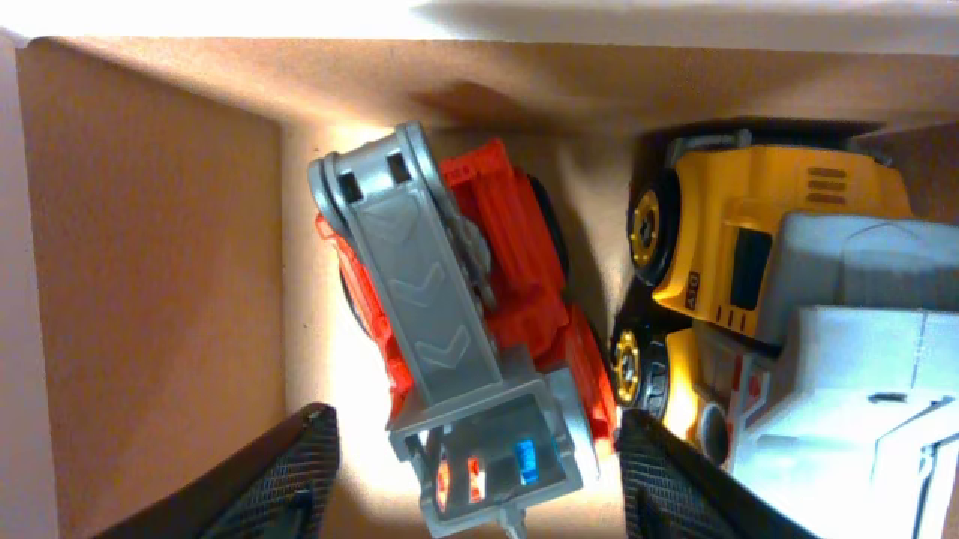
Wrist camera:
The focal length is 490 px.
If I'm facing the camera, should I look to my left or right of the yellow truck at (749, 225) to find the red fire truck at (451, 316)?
Right.
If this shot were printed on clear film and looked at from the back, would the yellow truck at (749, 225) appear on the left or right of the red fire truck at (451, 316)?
Left.
